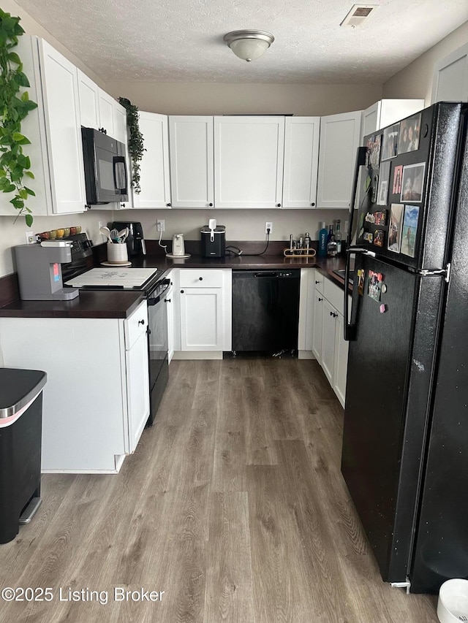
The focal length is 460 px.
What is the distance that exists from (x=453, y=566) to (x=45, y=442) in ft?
6.29

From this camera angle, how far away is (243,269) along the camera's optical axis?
3895mm

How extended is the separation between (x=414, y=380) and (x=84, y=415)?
1.61 meters

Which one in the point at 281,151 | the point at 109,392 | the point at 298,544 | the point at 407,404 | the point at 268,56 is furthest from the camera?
the point at 281,151

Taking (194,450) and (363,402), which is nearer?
(363,402)

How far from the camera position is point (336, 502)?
7.22ft

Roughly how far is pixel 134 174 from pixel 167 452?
2.32 m

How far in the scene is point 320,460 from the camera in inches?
100

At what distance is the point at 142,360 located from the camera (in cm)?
262

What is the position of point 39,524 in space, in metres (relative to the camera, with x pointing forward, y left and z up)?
(2.05, 0.87, -0.95)

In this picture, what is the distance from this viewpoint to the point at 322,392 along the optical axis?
345 cm

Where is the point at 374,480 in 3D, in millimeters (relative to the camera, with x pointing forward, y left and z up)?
(1822, -559, -674)

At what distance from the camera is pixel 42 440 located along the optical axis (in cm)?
235

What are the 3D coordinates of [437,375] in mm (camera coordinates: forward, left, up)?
(1485, -663, -207)

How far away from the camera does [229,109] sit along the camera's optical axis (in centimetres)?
416

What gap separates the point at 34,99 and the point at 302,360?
9.55 feet

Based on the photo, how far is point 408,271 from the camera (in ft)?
4.90

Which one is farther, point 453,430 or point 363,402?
point 363,402

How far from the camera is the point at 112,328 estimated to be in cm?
222

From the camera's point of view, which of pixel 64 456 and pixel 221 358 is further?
pixel 221 358

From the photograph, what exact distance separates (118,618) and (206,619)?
306mm

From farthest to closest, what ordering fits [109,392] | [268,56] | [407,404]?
[268,56]
[109,392]
[407,404]

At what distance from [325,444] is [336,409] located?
1.63 ft
